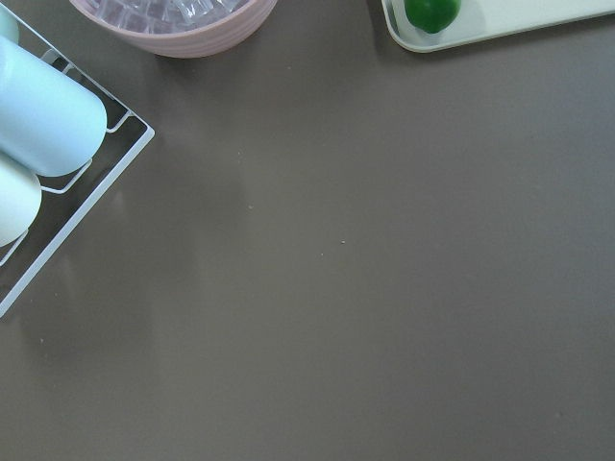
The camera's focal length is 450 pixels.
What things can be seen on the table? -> A rack of cups, a bowl of clear cubes, and a tray with a round object
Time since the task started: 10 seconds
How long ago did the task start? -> The task started 10 seconds ago.
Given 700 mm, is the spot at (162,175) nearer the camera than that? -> Yes
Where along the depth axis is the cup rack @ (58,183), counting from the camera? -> ~413 mm
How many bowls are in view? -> One
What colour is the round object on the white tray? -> Green
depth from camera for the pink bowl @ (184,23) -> ~359 mm
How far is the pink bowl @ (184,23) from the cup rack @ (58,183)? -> ~188 mm
